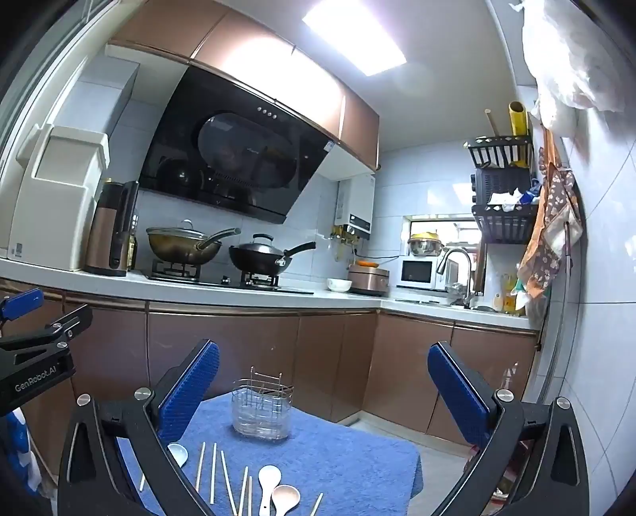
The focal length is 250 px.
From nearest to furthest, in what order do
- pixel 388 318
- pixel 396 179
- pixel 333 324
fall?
pixel 333 324, pixel 388 318, pixel 396 179

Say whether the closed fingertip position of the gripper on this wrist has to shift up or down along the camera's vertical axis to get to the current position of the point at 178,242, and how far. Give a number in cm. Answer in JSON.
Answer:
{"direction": "up", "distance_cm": 13.4}

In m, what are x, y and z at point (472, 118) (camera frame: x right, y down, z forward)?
(1.118, -1.140, 1.331)

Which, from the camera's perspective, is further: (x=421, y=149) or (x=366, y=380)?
(x=421, y=149)

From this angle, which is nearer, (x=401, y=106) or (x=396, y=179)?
(x=401, y=106)

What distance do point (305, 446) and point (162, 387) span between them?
1.866ft

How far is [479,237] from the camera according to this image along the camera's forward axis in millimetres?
1555

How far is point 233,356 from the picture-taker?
0.738m

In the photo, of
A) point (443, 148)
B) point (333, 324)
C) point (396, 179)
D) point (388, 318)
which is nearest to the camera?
point (333, 324)

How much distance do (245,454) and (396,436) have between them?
111.0 cm

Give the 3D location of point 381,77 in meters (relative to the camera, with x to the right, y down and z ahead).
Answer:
(0.369, -1.239, 1.184)

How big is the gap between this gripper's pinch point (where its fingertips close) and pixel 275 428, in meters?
0.515

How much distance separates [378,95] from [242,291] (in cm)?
156.5

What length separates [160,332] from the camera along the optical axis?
0.558m

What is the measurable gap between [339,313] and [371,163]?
103.5 cm

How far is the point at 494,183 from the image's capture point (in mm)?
1060

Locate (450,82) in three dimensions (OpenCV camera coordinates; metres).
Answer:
(0.805, -1.197, 1.061)

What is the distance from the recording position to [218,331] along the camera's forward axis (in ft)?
2.284

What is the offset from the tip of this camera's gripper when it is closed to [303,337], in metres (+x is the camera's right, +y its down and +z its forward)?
(-0.083, 0.238, 0.834)

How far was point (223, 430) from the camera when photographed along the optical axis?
1.599 ft

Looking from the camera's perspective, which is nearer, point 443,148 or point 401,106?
point 401,106

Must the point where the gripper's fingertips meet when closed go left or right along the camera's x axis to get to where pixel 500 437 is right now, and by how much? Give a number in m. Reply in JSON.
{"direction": "right", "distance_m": 0.053}

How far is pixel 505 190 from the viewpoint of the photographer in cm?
100.8

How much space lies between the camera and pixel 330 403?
112.3cm

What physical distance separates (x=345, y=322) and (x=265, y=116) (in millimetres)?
1054

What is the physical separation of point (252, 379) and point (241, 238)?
0.823m

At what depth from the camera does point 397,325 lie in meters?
1.291
